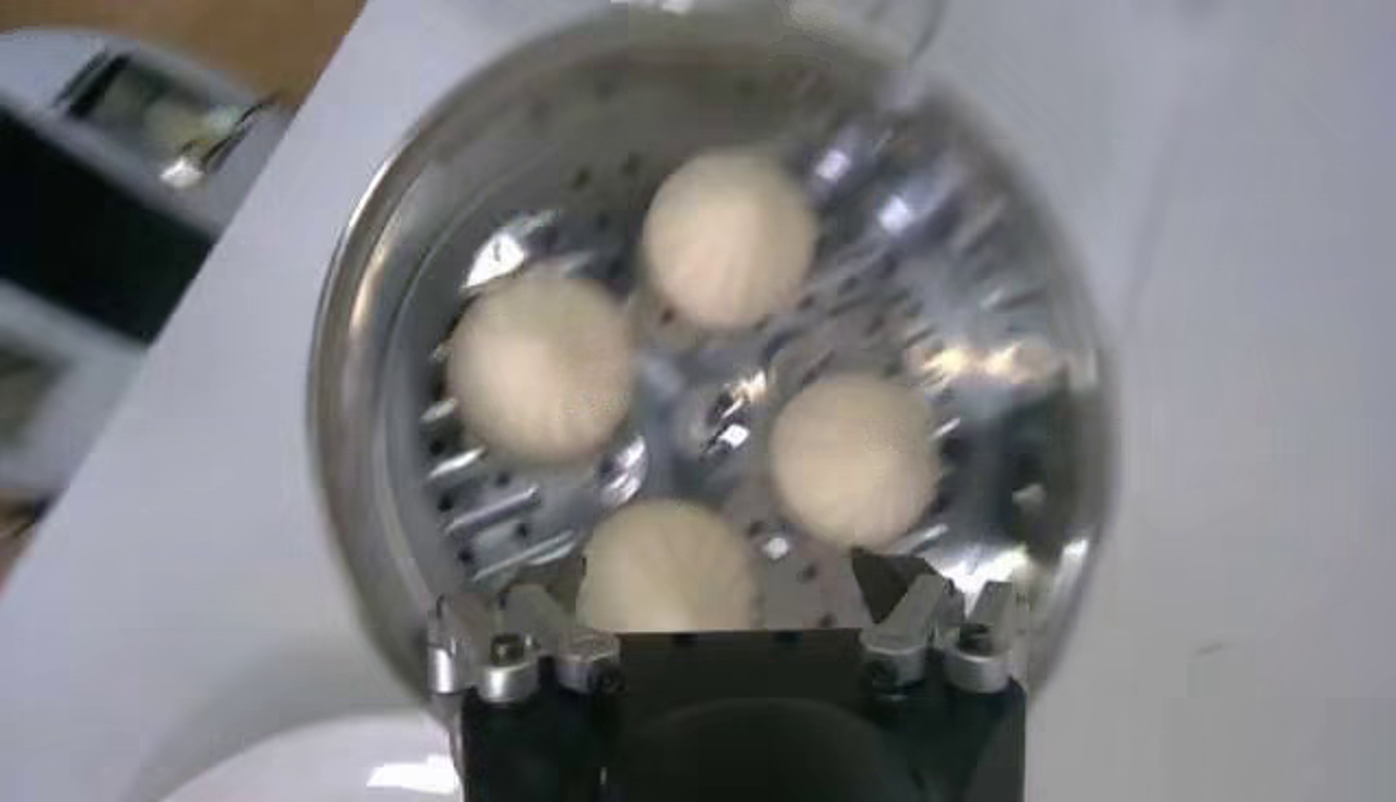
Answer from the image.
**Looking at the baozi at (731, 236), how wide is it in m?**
0.074 metres

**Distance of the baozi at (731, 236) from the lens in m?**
0.290 metres

